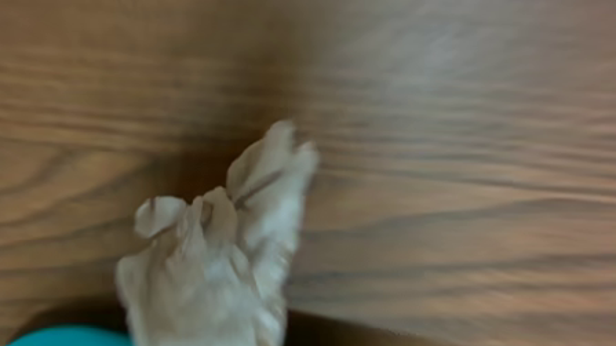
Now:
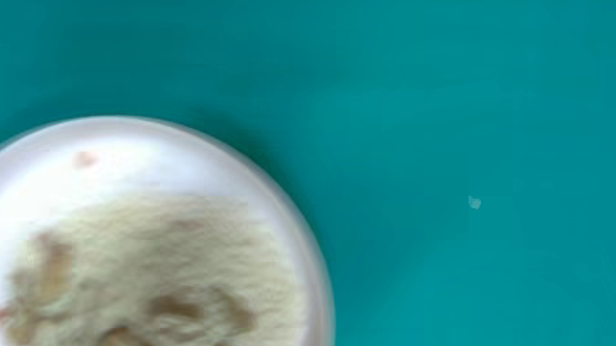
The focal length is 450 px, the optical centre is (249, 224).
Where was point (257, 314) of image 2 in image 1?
out of view
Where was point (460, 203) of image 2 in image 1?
out of view
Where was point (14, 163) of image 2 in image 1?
out of view
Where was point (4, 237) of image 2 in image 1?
out of view
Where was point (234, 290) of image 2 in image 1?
out of view
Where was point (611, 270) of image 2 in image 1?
out of view
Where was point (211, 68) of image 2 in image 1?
out of view
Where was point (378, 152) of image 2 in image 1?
out of view
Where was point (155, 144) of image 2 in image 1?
out of view
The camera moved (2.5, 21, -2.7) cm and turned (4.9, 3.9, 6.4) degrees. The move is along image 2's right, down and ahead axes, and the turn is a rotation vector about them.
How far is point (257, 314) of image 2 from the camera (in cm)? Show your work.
Match in image 1: out of view, so can't triangulate
Depth ≈ 21.5 cm
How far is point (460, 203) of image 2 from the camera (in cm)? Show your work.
Match in image 1: out of view, so can't triangulate
Depth ≈ 21.1 cm
